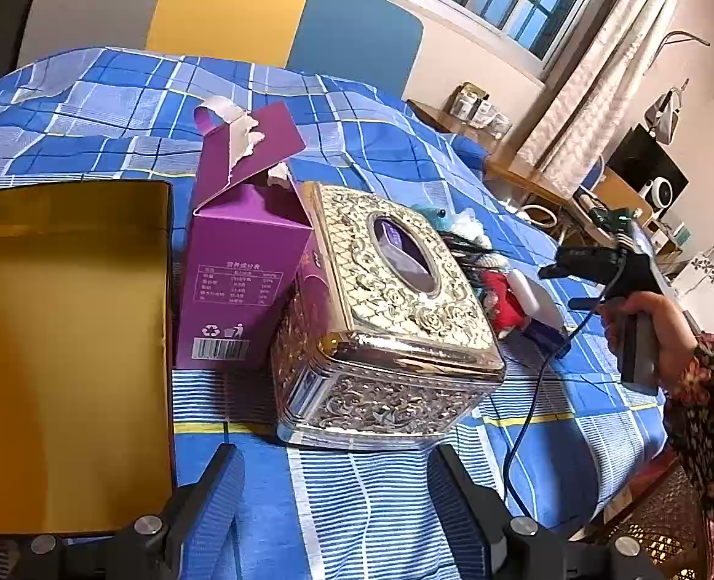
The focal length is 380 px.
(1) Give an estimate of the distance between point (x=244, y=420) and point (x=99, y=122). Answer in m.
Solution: 0.547 m
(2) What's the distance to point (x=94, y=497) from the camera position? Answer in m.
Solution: 0.144 m
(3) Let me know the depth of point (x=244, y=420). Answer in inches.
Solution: 8.5 in
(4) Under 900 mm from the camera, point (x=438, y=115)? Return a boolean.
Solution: false
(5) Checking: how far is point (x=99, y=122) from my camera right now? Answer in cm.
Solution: 45.8 cm
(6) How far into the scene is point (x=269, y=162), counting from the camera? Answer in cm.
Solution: 15.7 cm
